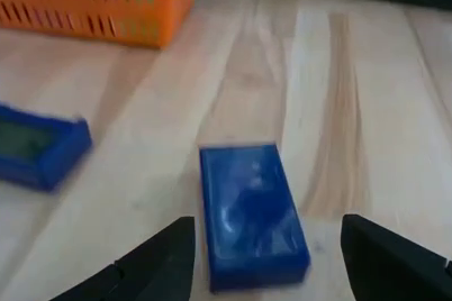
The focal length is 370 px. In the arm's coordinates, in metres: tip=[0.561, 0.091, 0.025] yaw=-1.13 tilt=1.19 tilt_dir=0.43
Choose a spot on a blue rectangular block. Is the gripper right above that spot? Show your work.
Blue rectangular block: at (252, 212)
Where the gripper would land: (270, 278)
Gap right in the picture ≈ -0.006 m
Gap up in the picture ≈ 0.022 m
Picture right, in the arm's axes = (cos(yaw), sin(yaw)) = (cos(-1.13), sin(-1.13)) = (0.427, -0.904)
Picture up, in the arm's axes = (-sin(yaw), cos(yaw)) = (0.904, 0.427)
Move = gap right × picture right + gap up × picture up = -0.006 × (0.427, -0.904) + 0.022 × (0.904, 0.427) = (0.017, 0.015) m
New position = tip + move = (0.561, 0.091) + (0.017, 0.015) = (0.578, 0.106) m
Distance to move = √(0.017² + 0.015²) = 0.023 m
Lined up (within 0.02 m)? 0.023 ≥ 0.02, so no
